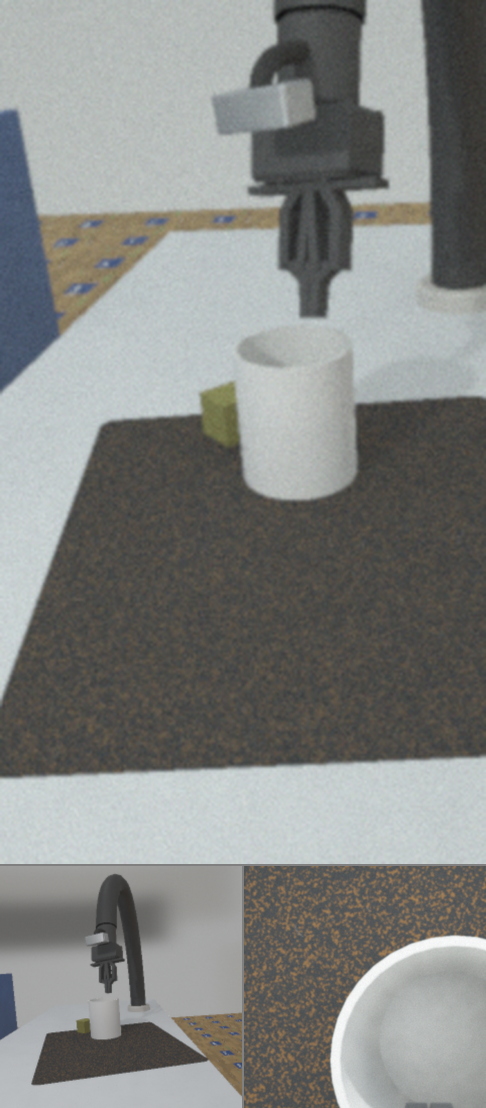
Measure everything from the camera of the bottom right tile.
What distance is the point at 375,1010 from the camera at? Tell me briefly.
Maybe 0.195 metres.
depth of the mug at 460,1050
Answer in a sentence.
The mug at 460,1050 sits about 0.229 metres away.
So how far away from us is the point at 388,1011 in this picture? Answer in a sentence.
I'd say 0.237 metres.
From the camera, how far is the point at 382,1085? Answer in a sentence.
It's 0.206 metres away.
